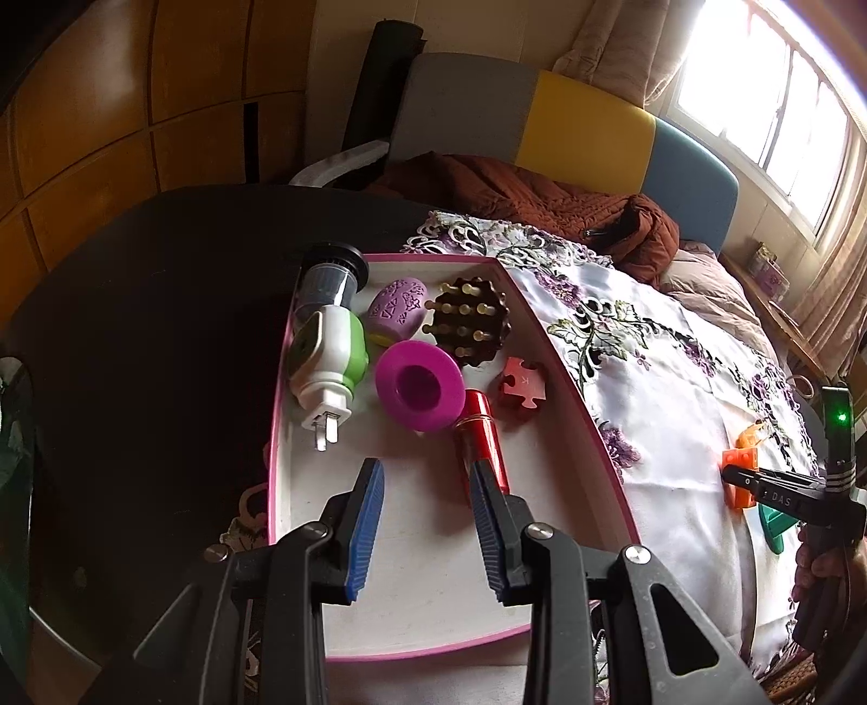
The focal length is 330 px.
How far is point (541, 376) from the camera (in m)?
0.232
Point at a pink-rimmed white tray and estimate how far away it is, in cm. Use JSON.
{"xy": [434, 648], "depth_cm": 10.8}
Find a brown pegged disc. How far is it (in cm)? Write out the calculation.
Location: (469, 323)
Edges: (441, 294), (500, 349)
Size in the image = √((500 - 441)² + (349 - 294)²) = 81 px
Real size ≈ 5.8 cm
Depth = focal length × real size / size in the image = 330 × 5.8 / 81 = 23.6 cm
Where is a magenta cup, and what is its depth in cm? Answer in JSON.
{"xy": [420, 388], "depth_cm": 19.8}
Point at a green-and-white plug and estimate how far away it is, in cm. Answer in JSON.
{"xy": [328, 358], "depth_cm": 17.5}
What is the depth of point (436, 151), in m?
0.808
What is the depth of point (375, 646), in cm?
12.2
